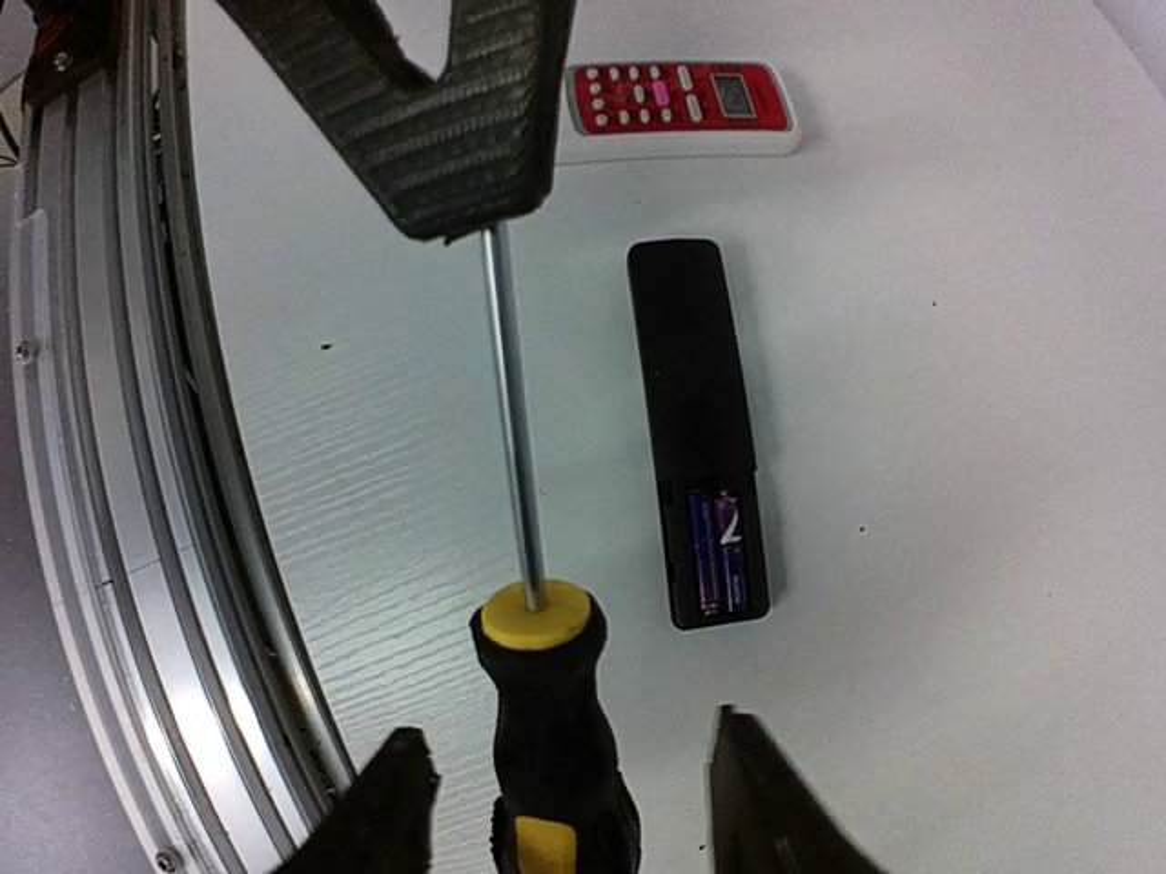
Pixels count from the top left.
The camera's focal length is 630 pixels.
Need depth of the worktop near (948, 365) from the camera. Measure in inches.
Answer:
9.9
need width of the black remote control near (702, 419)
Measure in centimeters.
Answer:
3.9
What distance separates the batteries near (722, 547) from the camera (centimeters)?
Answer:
22.3
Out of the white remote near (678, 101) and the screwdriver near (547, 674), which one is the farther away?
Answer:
white remote
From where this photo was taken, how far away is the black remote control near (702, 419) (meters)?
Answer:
0.231
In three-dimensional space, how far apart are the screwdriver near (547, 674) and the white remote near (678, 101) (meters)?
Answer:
0.261
